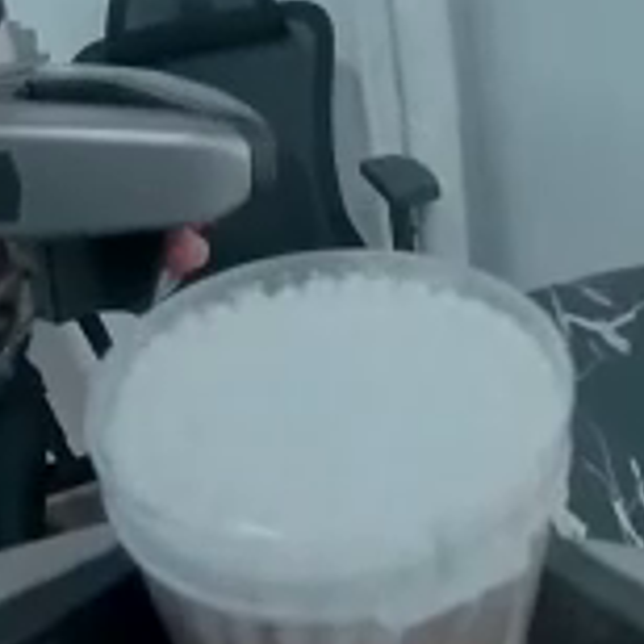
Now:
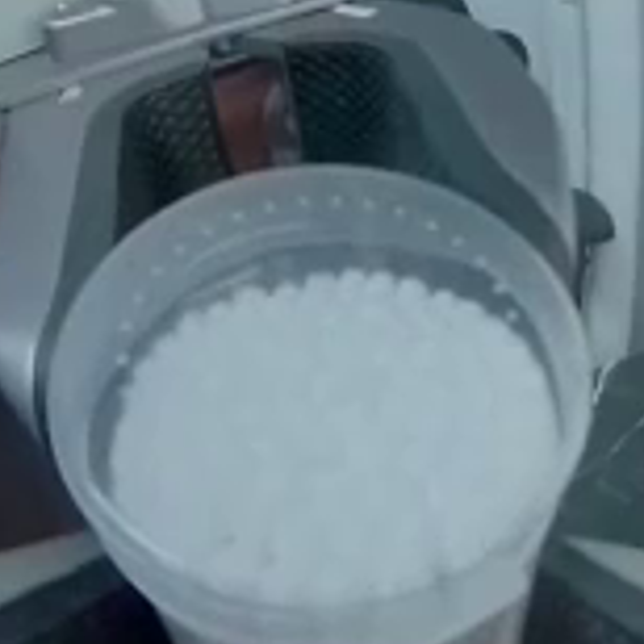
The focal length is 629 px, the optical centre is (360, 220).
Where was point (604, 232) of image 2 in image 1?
[428, 192]
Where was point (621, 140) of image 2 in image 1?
[436, 95]
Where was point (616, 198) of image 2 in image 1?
[438, 156]
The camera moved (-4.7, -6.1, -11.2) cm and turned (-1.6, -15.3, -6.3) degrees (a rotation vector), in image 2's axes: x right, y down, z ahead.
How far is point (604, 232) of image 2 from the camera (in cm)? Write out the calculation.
Same point in image 1: (428, 192)
Lens distortion: too large to triangulate
Estimated depth: about 97.1 cm
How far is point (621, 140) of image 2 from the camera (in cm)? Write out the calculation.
Same point in image 1: (436, 95)
Lens distortion: too large to triangulate
Estimated depth: about 104.5 cm
